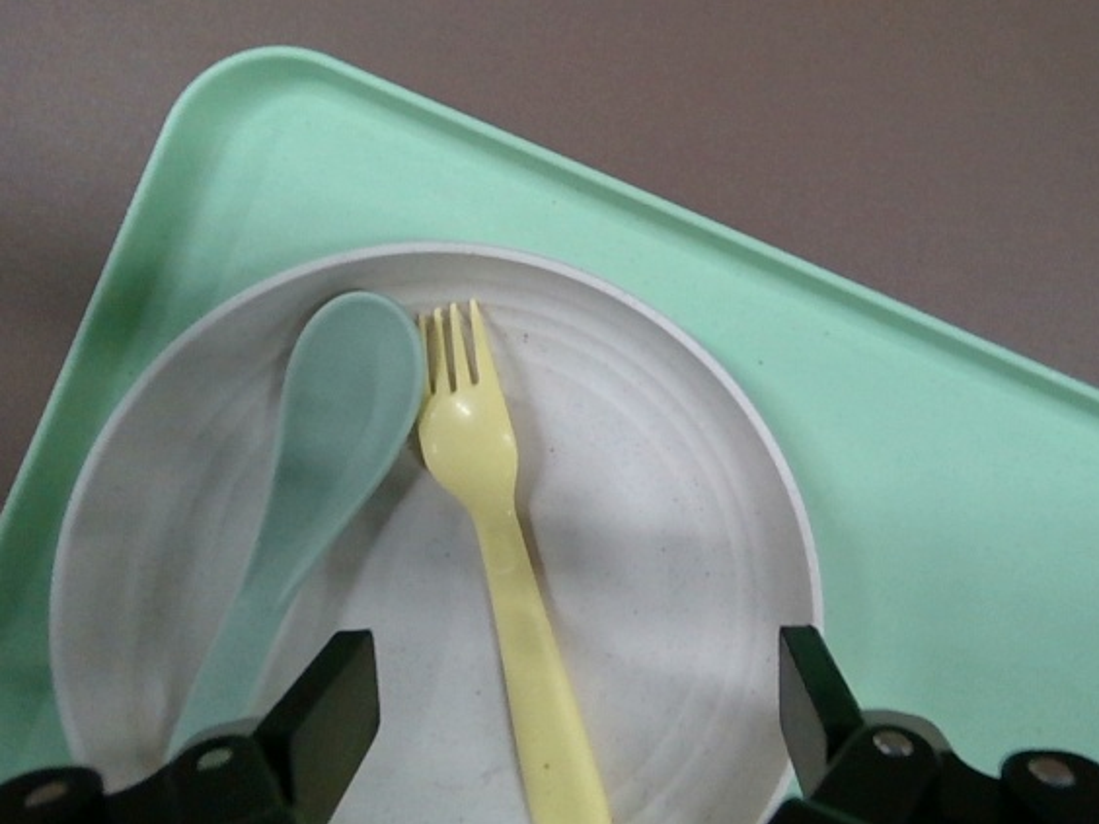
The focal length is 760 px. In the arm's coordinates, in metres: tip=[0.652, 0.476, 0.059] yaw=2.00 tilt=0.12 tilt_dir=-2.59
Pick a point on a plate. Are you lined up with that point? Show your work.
Plate: pixel (659, 499)
Spot straight below the gripper: (591, 585)
Offset right in the picture: about 0.019 m
Offset up in the picture: about 0.025 m
Picture right, in the arm's axes = (cos(yaw), sin(yaw)) = (cos(2.00), sin(2.00)) = (-0.416, 0.909)
Picture up, in the arm's axes = (-sin(yaw), cos(yaw)) = (-0.909, -0.416)
Move = offset right * picture right + offset up * picture up = 0.019 * (-0.416, 0.909) + 0.025 * (-0.909, -0.416) = (-0.031, 0.007) m
Target = tip + move = (0.652, 0.476) + (-0.031, 0.007) = (0.621, 0.483) m
Distance to move = sqrt((-0.031)^2 + 0.007^2) = 0.032 m
Lined up (within 0.02 m)? 0.032 >= 0.02, so no
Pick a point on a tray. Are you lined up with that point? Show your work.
Tray: pixel (1033, 542)
Spot straight below the gripper: (591, 585)
Offset right in the picture: about 0.129 m
Offset up in the picture: about 0.010 m
Picture right, in the arm's axes = (cos(yaw), sin(yaw)) = (cos(2.00), sin(2.00)) = (-0.416, 0.909)
Picture up, in the arm's axes = (-sin(yaw), cos(yaw)) = (-0.909, -0.416)
Move = offset right * picture right + offset up * picture up = 0.129 * (-0.416, 0.909) + 0.010 * (-0.909, -0.416) = (-0.063, 0.113) m
Target = tip + move = (0.652, 0.476) + (-0.063, 0.113) = (0.589, 0.589) m
Distance to move = sqrt((-0.063)^2 + 0.113^2) = 0.129 m
Lined up (within 0.02 m)? 0.129 >= 0.02, so no
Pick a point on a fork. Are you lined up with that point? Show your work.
Fork: pixel (464, 429)
Spot straight below the gripper: (591, 585)
Offset right in the picture: about -0.033 m
Offset up in the picture: about 0.046 m
Picture right, in the arm's axes = (cos(yaw), sin(yaw)) = (cos(2.00), sin(2.00)) = (-0.416, 0.909)
Picture up, in the arm's axes = (-sin(yaw), cos(yaw)) = (-0.909, -0.416)
Move = offset right * picture right + offset up * picture up = -0.033 * (-0.416, 0.909) + 0.046 * (-0.909, -0.416) = (-0.028, -0.049) m
Target = tip + move = (0.652, 0.476) + (-0.028, -0.049) = (0.624, 0.427) m
Distance to move = sqrt((-0.028)^2 + (-0.049)^2) = 0.056 m
Lined up (within 0.02 m)? 0.056 >= 0.02, so no
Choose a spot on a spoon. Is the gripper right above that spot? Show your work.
Spoon: pixel (353, 386)
Spot straight below the gripper: (591, 585)
Offset right in the picture: about -0.061 m
Offset up in the picture: about 0.057 m
Picture right, in the arm's axes = (cos(yaw), sin(yaw)) = (cos(2.00), sin(2.00)) = (-0.416, 0.909)
Picture up, in the arm's axes = (-sin(yaw), cos(yaw)) = (-0.909, -0.416)
Move = offset right * picture right + offset up * picture up = -0.061 * (-0.416, 0.909) + 0.057 * (-0.909, -0.416) = (-0.026, -0.079) m
Target = tip + move = (0.652, 0.476) + (-0.026, -0.079) = (0.626, 0.397) m
Distance to move = sqrt((-0.026)^2 + (-0.079)^2) = 0.083 m
Lined up (within 0.02 m)? 0.083 >= 0.02, so no
